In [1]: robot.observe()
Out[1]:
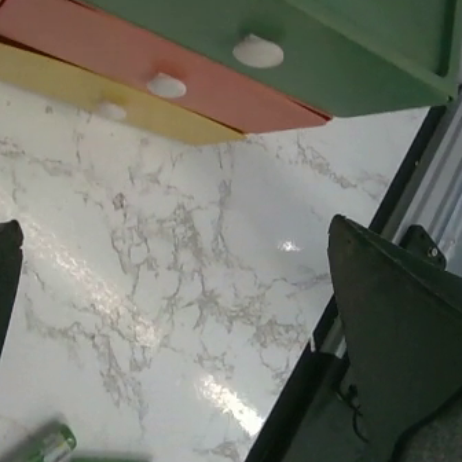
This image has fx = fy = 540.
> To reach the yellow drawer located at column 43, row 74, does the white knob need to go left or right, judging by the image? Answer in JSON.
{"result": "left"}
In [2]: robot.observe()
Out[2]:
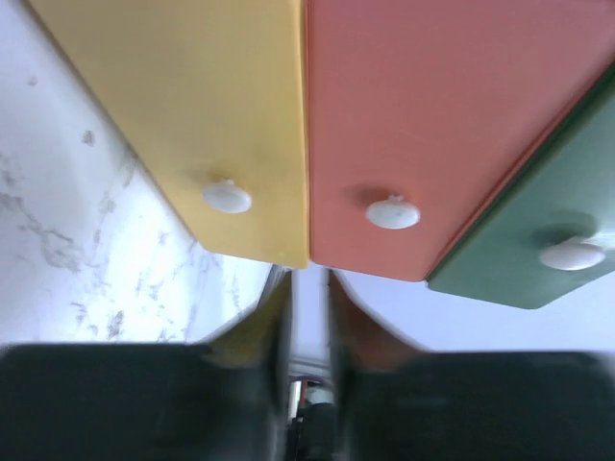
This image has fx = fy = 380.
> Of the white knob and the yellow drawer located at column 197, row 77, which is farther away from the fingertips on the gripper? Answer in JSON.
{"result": "yellow drawer"}
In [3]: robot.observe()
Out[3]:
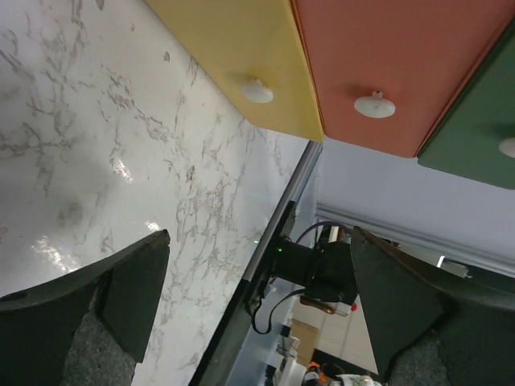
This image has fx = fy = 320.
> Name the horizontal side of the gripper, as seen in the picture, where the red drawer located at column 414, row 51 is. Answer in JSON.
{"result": "right"}
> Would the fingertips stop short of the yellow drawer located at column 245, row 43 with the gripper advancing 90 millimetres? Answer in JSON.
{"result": false}
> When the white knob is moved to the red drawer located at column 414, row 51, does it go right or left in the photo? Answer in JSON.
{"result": "right"}
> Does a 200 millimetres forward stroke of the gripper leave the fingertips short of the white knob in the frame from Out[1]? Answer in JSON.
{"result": false}
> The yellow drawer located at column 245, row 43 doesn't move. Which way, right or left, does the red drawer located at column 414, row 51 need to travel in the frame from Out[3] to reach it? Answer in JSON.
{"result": "left"}
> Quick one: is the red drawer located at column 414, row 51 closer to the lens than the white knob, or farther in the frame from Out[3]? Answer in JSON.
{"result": "closer"}
